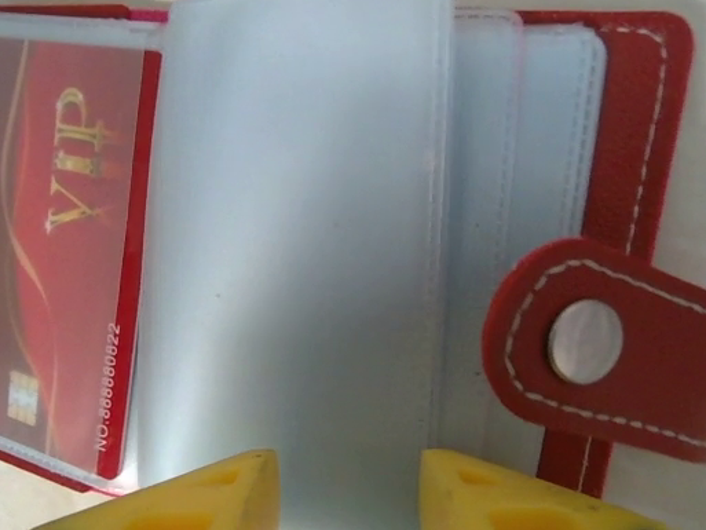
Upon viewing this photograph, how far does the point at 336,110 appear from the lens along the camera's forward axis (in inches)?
3.32

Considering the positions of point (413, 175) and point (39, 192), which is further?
point (39, 192)

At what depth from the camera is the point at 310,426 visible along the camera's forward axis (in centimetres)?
9.1

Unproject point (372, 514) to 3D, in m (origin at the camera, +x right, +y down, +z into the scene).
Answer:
(0.003, 0.043, 0.092)

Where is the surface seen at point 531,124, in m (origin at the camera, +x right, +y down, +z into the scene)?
(0.028, -0.022, 0.086)

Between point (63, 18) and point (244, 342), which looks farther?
point (63, 18)

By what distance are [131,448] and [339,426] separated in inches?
2.02

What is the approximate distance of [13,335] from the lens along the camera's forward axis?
0.12 metres

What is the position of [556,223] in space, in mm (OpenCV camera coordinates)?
(32, -7, 86)

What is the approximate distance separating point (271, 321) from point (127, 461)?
0.05 metres

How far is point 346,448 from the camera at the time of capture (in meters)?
0.09

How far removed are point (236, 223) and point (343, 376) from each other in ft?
0.10

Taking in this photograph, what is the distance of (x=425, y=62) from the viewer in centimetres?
8.1

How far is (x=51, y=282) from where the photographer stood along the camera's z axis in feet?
0.38

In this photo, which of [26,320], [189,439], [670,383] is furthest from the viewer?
[26,320]

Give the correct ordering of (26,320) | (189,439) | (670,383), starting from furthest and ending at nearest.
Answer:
(26,320)
(189,439)
(670,383)

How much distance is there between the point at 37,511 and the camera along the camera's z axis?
13.2 cm

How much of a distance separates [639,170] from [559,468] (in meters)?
0.05

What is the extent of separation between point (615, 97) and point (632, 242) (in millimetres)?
23

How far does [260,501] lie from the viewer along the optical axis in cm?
7.8

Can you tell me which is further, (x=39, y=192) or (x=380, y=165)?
(x=39, y=192)

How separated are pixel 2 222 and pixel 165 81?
0.06m

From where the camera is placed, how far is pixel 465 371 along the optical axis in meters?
0.09
